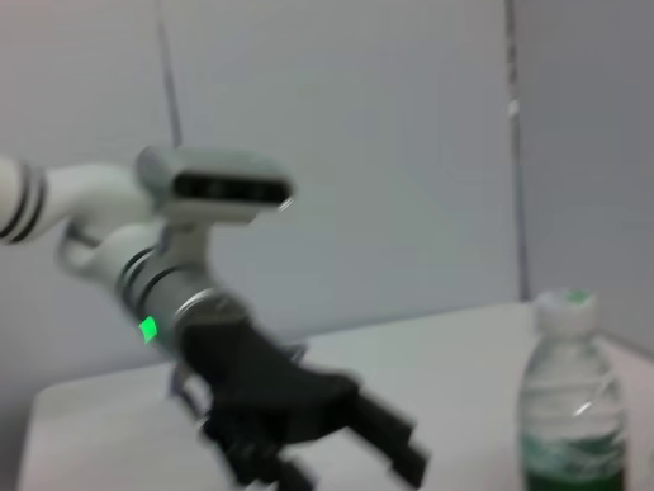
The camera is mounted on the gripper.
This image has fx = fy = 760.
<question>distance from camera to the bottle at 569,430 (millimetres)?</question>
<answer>425</answer>
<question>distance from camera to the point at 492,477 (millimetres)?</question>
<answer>589</answer>
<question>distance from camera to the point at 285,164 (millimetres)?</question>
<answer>873</answer>
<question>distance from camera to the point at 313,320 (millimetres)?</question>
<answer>929</answer>
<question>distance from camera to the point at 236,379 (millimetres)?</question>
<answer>433</answer>
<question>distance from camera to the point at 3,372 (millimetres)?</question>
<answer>847</answer>
